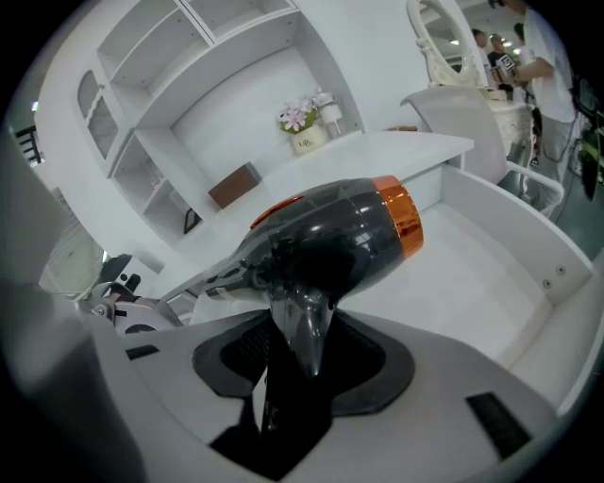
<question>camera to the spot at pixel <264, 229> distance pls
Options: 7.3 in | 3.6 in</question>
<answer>3.6 in</answer>
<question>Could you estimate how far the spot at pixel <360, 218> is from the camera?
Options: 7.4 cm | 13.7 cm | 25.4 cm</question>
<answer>7.4 cm</answer>
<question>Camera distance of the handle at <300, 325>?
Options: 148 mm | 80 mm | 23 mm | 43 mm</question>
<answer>80 mm</answer>
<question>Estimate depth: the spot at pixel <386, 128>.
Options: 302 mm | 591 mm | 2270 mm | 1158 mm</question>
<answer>591 mm</answer>
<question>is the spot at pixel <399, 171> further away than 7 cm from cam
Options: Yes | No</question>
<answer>Yes</answer>
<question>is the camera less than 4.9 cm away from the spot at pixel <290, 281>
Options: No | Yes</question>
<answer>No</answer>
